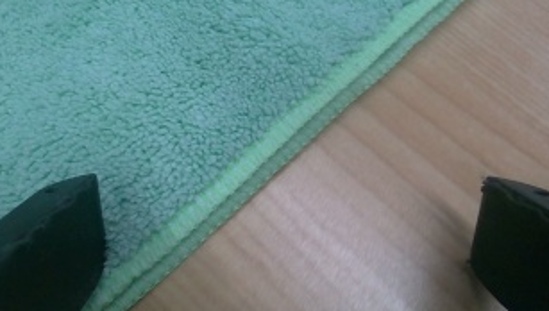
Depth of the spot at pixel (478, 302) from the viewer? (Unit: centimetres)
9.4
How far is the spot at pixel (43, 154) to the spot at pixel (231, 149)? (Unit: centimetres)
4.6
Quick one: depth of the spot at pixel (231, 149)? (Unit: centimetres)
9.4
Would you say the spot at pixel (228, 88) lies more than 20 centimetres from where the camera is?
no
